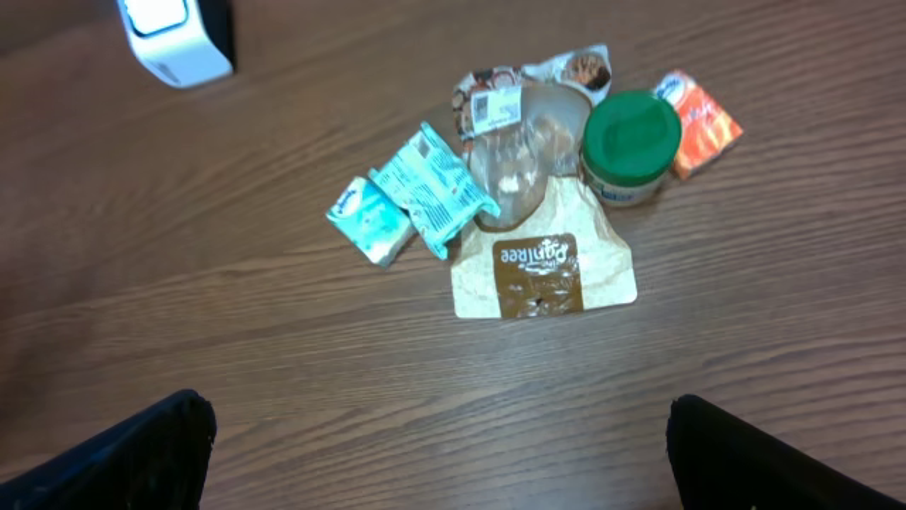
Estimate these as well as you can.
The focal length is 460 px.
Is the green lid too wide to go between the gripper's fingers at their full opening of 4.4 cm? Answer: yes
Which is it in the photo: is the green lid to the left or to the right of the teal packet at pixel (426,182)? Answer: right
